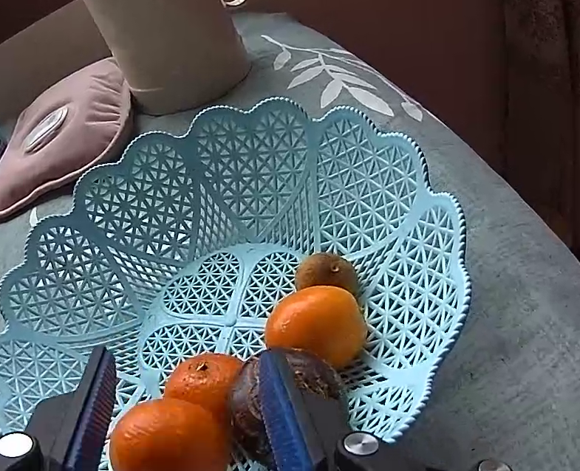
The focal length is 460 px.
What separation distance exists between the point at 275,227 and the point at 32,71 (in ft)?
1.742

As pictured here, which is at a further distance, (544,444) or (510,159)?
(510,159)

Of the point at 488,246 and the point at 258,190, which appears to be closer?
the point at 488,246

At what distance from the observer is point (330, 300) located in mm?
176

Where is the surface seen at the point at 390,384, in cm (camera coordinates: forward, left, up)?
(15.2, -3.7, -5.1)

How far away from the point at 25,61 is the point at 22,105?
2.85 inches

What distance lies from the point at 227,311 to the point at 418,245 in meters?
0.100

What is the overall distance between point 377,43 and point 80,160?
571mm

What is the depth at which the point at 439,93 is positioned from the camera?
2.715ft

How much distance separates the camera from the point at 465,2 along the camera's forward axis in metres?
0.730

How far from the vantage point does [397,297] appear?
0.189m

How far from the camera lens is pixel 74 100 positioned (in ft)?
1.278

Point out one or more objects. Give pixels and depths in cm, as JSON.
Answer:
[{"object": "basket", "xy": [337, 176], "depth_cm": 23.6}]

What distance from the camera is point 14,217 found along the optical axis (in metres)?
0.349

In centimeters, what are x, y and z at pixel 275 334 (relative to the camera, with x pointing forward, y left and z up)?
(17.6, 0.5, -3.9)

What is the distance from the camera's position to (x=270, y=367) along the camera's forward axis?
111mm

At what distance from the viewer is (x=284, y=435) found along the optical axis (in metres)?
0.090

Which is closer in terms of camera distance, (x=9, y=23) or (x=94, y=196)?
(x=94, y=196)
